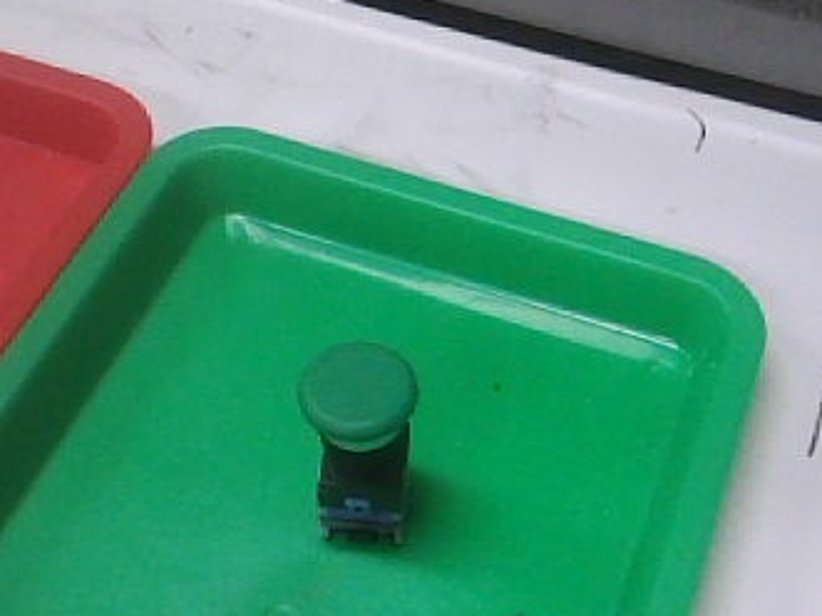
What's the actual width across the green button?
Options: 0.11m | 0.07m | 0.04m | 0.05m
0.04m
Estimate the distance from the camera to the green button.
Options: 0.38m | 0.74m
0.38m
